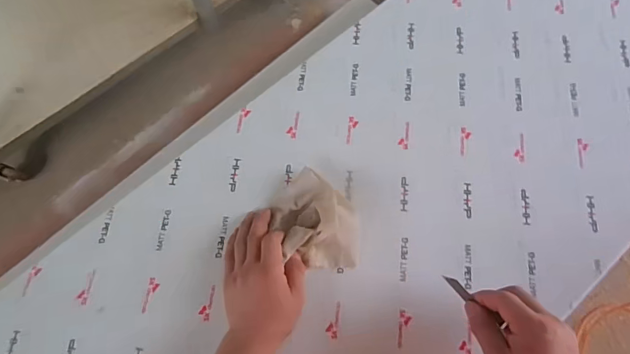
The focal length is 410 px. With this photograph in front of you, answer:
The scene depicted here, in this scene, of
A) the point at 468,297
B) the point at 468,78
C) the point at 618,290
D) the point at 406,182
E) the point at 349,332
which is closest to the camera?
the point at 468,297

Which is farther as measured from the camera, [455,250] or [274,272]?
[455,250]

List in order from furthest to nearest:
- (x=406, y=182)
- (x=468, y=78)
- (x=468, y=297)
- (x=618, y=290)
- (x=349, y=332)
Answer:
(x=618, y=290) > (x=468, y=78) > (x=406, y=182) > (x=349, y=332) > (x=468, y=297)

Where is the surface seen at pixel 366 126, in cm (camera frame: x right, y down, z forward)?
(7.6, -7.4, 60.5)

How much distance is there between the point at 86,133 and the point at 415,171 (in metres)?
1.517

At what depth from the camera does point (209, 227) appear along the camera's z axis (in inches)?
22.02

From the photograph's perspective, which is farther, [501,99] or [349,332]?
[501,99]

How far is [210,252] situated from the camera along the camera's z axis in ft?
1.793

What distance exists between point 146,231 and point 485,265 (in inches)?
17.84

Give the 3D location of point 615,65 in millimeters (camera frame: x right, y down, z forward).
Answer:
(466, -172, 637)

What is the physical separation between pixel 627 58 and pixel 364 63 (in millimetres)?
410

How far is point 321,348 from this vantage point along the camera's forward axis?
504mm

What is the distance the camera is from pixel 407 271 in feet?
1.743

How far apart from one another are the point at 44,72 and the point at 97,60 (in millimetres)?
198

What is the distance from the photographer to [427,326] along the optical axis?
509 mm

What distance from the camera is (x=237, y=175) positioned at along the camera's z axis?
0.585 m

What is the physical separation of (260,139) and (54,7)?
1457 millimetres

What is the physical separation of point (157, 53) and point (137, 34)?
0.244 meters

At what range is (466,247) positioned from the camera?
0.540 meters

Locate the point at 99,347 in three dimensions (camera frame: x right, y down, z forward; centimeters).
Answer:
(-27.0, 21.5, 51.6)

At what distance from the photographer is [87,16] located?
1619 mm

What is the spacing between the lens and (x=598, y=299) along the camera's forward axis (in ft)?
4.591
